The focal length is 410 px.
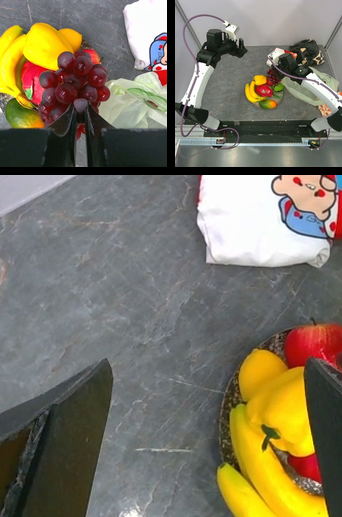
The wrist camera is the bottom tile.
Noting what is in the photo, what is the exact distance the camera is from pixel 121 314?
0.537m

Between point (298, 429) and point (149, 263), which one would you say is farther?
point (149, 263)

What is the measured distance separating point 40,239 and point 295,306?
36.2cm

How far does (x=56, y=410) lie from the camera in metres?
0.101

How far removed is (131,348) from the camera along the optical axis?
0.526 metres

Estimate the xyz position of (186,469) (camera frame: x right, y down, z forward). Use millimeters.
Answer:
(19, 145, 489)

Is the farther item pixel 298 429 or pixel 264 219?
pixel 264 219

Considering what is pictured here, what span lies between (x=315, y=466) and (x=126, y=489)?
217 mm

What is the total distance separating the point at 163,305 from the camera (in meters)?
0.539

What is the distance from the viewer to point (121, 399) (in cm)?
51.0

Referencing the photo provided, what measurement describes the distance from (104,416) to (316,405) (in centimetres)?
7.2

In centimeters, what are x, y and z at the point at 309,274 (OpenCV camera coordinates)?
(19.5, -10.0, 54.7)

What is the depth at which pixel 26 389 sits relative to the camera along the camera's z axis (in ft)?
1.690

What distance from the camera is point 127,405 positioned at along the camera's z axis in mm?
508

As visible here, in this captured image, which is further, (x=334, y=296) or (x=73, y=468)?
(x=334, y=296)

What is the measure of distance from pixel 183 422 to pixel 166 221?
0.280 metres

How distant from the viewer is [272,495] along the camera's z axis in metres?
0.408

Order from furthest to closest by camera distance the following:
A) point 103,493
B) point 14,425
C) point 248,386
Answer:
point 103,493 → point 248,386 → point 14,425

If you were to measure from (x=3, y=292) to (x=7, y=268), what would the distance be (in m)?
0.035

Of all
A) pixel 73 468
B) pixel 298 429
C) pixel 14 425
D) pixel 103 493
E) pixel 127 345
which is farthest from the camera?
pixel 127 345

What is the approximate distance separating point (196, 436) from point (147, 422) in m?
0.061

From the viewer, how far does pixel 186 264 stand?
0.553 m

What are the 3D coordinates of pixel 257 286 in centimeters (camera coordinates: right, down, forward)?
(11.9, -8.1, 54.4)
